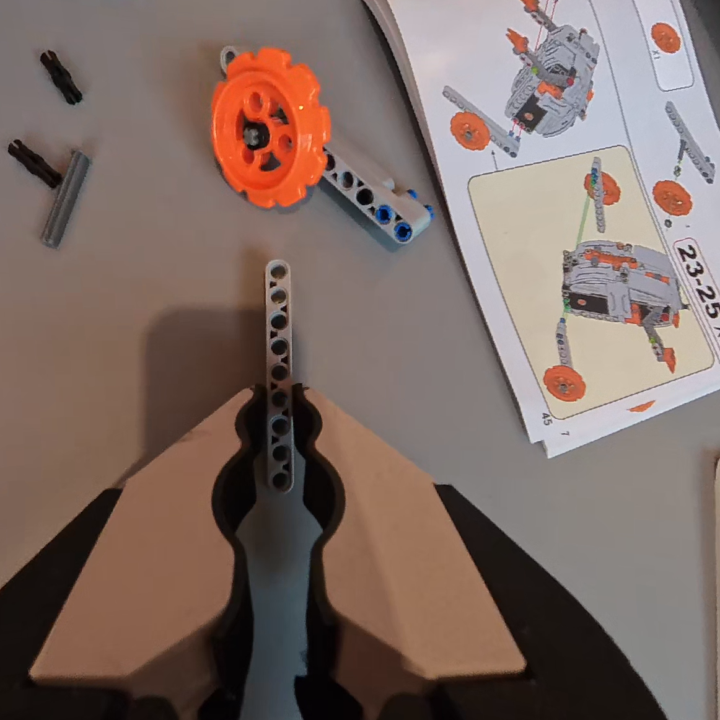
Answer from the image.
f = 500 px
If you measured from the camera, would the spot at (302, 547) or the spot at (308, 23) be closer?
the spot at (302, 547)
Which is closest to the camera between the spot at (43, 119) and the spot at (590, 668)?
the spot at (590, 668)
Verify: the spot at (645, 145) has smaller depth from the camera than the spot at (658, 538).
no
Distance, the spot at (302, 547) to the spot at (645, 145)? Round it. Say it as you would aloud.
twenty centimetres
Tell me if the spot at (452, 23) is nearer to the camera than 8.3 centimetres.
no
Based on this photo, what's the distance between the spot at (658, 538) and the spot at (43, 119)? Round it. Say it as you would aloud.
twenty-four centimetres
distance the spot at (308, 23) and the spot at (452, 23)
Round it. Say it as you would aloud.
five centimetres
